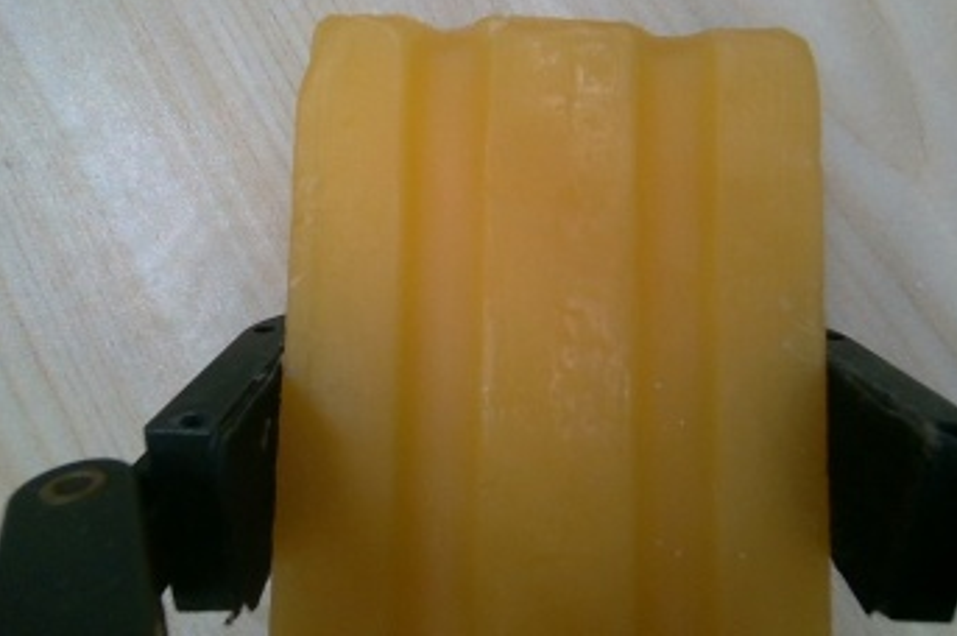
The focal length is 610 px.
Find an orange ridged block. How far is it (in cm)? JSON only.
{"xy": [556, 330], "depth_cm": 7.4}
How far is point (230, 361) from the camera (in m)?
0.079
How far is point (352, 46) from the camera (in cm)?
7.8
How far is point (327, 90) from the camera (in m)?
0.077
